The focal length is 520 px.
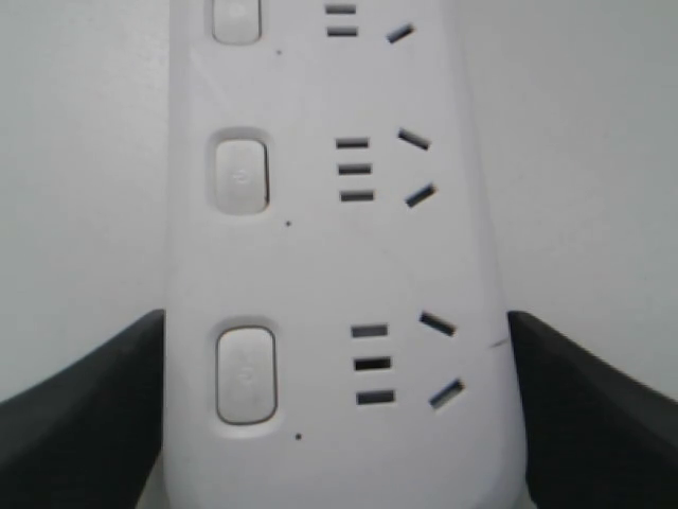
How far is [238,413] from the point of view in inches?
3.83

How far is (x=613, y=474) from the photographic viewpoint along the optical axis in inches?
3.37

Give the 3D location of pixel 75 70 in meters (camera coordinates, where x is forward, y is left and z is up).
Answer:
(0.151, 0.075, 0.046)

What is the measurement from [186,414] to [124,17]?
0.392ft

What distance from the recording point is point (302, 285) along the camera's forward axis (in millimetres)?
104

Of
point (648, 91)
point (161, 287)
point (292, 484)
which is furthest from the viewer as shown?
point (648, 91)

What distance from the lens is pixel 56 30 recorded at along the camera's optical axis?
0.154 meters

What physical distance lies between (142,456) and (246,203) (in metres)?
0.055

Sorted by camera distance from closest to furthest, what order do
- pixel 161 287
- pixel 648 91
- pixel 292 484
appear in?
pixel 292 484, pixel 161 287, pixel 648 91

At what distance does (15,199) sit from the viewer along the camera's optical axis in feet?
0.457

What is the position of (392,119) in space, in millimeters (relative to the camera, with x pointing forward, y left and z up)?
(116, -12, 25)

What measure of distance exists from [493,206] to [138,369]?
0.103 m

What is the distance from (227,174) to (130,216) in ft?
0.149

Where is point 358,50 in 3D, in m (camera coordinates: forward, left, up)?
(0.120, -0.005, 0.041)

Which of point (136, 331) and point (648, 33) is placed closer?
point (136, 331)

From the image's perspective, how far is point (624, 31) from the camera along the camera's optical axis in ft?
0.563

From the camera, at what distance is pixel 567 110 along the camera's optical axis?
6.36 inches

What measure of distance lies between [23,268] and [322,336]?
0.085 metres

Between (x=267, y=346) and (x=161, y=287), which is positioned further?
(x=161, y=287)

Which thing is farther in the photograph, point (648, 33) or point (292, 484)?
point (648, 33)

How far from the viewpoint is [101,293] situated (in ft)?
0.442

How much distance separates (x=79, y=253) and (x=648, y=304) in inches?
6.10

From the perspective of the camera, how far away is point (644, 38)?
172 mm
